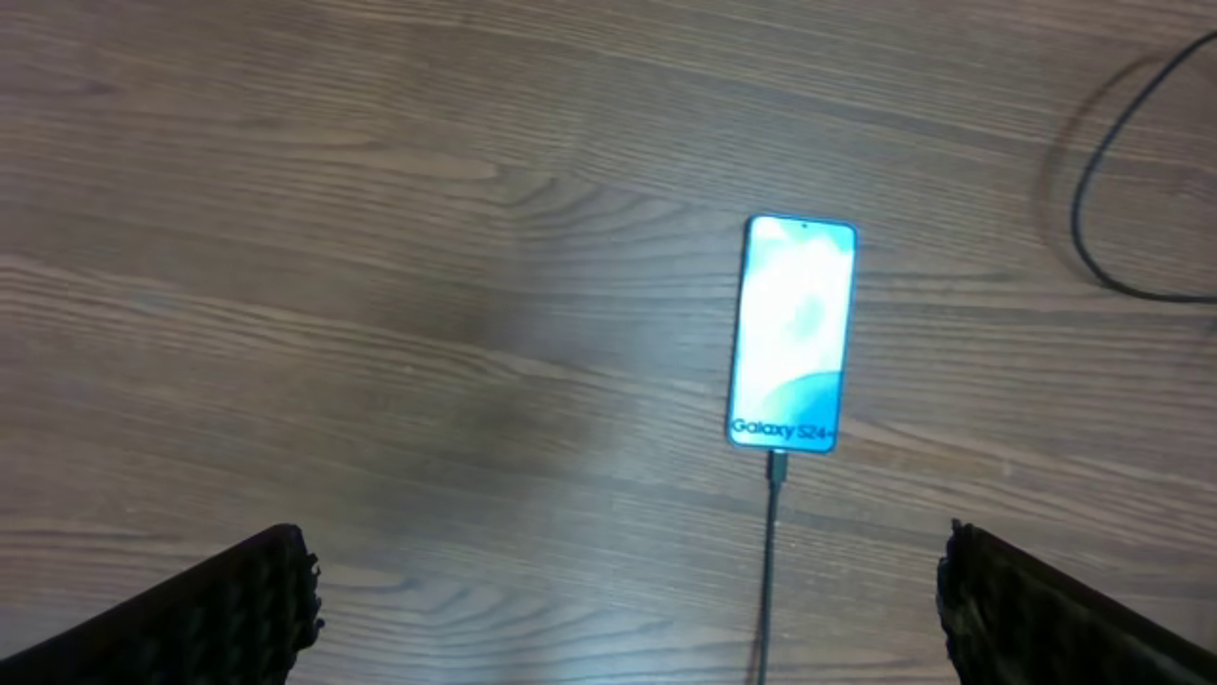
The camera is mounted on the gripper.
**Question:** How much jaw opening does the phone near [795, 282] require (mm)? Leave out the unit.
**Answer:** 75

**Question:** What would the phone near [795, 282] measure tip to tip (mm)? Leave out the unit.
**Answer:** 155

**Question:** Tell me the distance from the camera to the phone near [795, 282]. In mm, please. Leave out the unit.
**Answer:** 418

